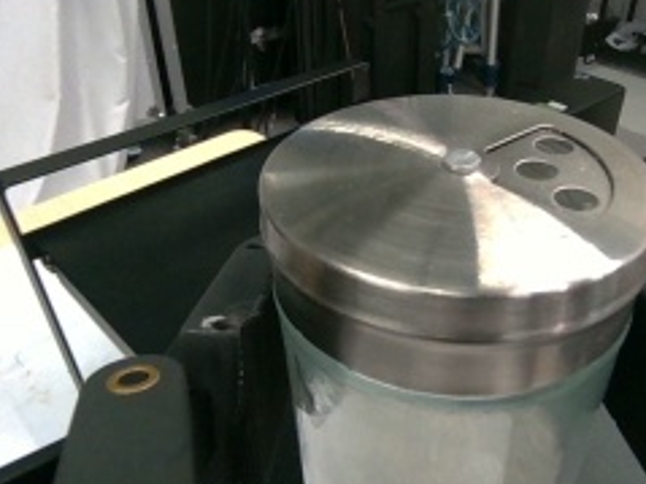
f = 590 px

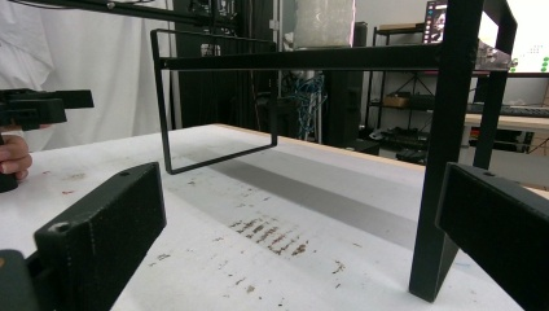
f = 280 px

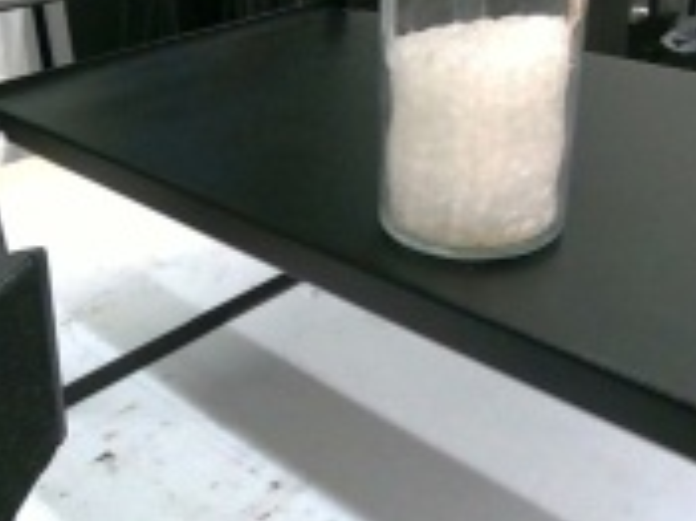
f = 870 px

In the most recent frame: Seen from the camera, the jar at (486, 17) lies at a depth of 0.18 m.
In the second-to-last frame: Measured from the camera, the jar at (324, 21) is 0.20 m away.
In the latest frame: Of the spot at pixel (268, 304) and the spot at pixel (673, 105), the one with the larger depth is the spot at pixel (268, 304).
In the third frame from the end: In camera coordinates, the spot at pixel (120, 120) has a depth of 1.82 m.
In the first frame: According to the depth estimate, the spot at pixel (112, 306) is 0.24 m from the camera.
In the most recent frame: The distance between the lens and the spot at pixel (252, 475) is 0.36 m.
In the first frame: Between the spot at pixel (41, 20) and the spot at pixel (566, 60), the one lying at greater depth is the spot at pixel (566, 60).
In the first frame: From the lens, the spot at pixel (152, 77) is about 1.90 m away.
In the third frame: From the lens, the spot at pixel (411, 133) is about 0.20 m away.
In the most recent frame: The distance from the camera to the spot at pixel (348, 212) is 0.23 m.
